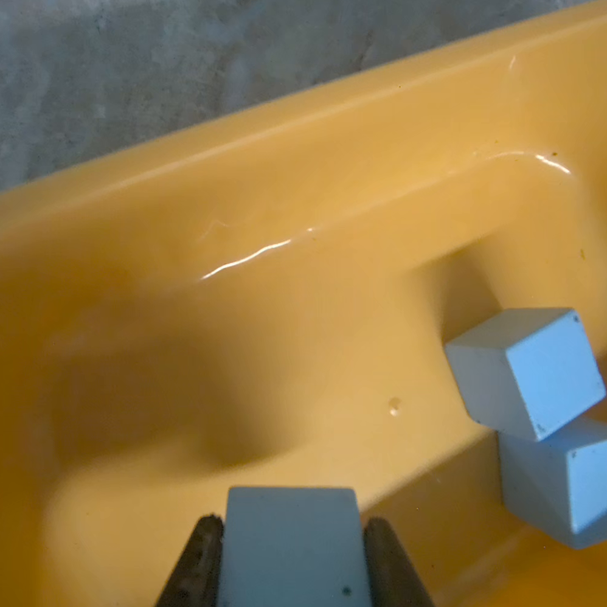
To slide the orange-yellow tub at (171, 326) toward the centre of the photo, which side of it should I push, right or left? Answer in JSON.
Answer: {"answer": "left"}
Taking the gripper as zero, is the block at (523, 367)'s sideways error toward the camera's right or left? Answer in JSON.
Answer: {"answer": "right"}
